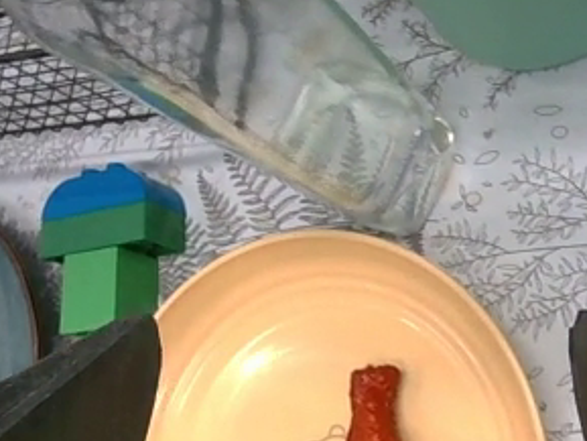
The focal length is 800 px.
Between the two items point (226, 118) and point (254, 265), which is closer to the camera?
point (226, 118)

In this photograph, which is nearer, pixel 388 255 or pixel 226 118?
pixel 226 118

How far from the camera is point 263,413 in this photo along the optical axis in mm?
350

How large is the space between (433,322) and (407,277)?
0.069ft

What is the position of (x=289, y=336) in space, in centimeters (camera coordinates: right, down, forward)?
(-0.1, 5.1, 35.1)

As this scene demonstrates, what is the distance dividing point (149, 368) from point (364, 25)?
10.62 inches

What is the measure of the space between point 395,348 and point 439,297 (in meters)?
0.031

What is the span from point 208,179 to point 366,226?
0.106 metres

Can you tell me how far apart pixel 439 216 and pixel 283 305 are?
0.258 ft

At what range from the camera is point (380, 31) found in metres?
0.375

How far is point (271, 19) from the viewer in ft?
0.716

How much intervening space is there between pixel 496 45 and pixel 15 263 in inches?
10.14

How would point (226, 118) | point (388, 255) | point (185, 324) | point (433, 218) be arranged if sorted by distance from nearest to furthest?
point (226, 118) → point (388, 255) → point (433, 218) → point (185, 324)

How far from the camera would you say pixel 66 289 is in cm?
38.7

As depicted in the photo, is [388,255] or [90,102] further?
[90,102]

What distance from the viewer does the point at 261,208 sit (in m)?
0.383

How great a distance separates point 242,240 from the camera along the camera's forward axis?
38.4 centimetres

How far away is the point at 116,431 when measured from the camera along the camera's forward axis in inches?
5.03

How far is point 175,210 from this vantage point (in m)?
0.396

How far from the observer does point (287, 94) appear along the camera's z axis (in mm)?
239

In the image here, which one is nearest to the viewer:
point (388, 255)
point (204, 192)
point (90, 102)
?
point (388, 255)

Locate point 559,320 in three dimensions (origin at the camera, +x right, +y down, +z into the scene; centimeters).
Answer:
(10.4, 3.9, 30.3)

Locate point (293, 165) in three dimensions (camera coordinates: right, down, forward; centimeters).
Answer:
(0.0, -1.8, 26.6)
